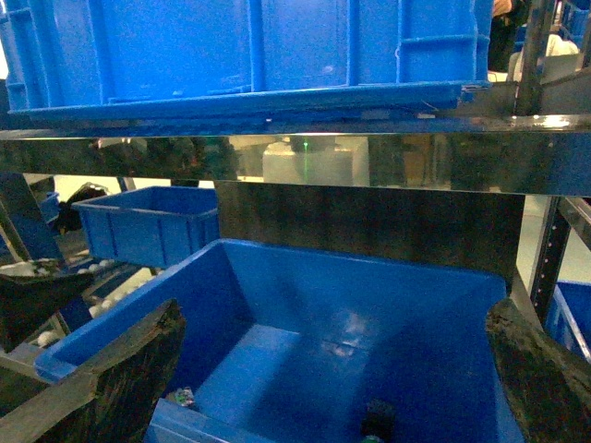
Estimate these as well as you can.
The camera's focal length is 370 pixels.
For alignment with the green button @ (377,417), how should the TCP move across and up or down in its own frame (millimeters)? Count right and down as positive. [+82, +363]
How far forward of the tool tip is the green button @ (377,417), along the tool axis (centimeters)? 19.9
